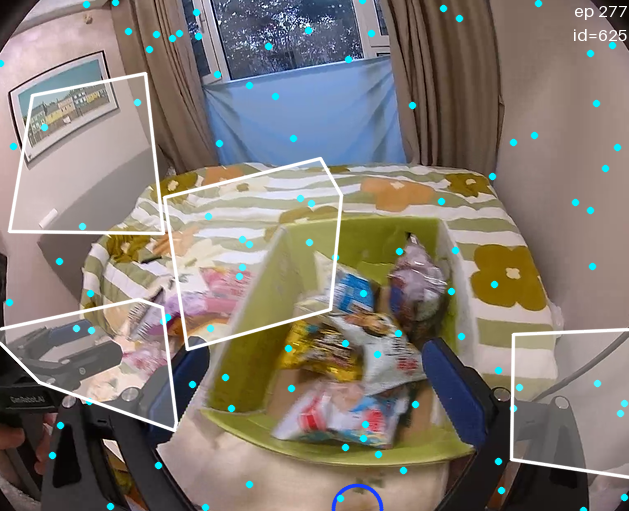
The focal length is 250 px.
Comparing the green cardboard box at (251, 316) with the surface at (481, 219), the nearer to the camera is the green cardboard box at (251, 316).
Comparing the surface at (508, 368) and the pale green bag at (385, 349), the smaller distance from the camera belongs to the pale green bag at (385, 349).
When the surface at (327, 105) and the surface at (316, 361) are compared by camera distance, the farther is the surface at (327, 105).
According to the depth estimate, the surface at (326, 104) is 132 centimetres from the camera.
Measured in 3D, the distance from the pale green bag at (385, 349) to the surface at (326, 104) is 148 centimetres.
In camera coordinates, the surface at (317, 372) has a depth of 31 centimetres.
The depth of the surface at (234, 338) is 26 centimetres.
